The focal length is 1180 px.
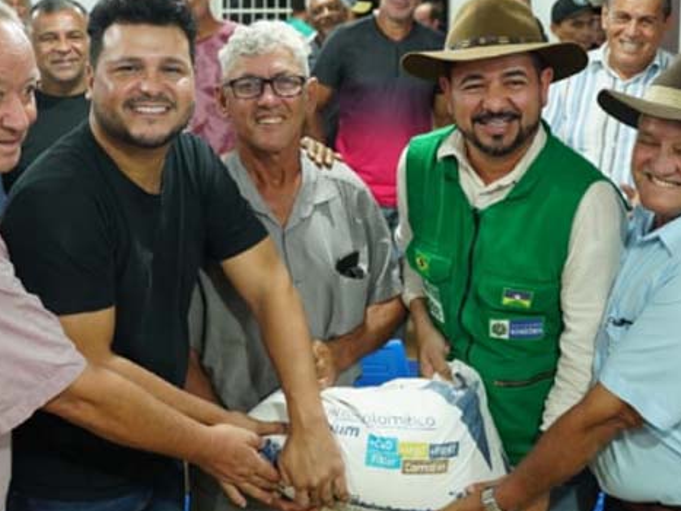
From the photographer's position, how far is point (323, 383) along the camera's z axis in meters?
2.25

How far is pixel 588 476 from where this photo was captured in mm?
2148

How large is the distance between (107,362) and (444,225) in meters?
0.65

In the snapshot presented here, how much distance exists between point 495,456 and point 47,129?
72.3 inches

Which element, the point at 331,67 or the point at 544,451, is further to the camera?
the point at 331,67

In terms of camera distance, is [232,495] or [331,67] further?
[331,67]

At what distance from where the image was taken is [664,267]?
1832 millimetres

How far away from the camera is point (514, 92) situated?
206 centimetres

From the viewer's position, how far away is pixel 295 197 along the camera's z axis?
229 cm

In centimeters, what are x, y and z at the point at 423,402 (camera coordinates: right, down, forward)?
(14, 25, 202)

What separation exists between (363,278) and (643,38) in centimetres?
144

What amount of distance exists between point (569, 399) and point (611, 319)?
174 mm

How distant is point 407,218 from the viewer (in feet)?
7.48

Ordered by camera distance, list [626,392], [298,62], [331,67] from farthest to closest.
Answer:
[331,67], [298,62], [626,392]

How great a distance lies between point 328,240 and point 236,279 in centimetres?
24

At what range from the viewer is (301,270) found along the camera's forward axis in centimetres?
228

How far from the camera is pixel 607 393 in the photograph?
72.1 inches

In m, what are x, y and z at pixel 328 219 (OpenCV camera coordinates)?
(-0.02, -0.07, 2.29)

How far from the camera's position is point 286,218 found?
2.28m

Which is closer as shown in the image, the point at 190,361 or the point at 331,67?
the point at 190,361

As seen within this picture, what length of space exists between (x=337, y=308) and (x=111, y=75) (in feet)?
2.16

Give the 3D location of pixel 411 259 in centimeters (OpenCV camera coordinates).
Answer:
(14, 1, 226)

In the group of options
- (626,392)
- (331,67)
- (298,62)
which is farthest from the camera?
(331,67)
